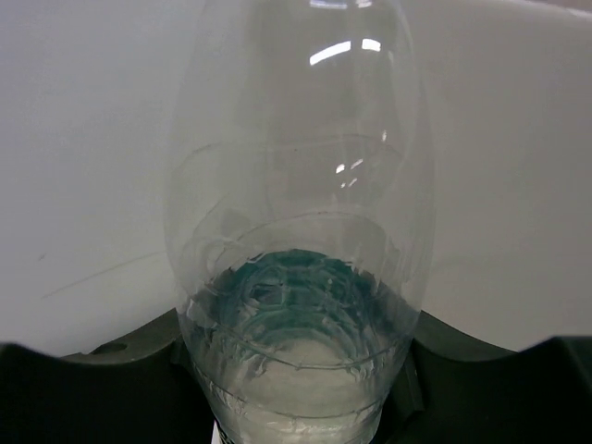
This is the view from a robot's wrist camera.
Could you figure out which of the spot at (88, 180) and the spot at (29, 82) is farther away? The spot at (88, 180)
Report the depth value at the spot at (144, 53). Say it as you would aloud. Forty-three centimetres
Who's farther from the camera here, the spot at (97, 165) or the spot at (80, 51)? The spot at (97, 165)
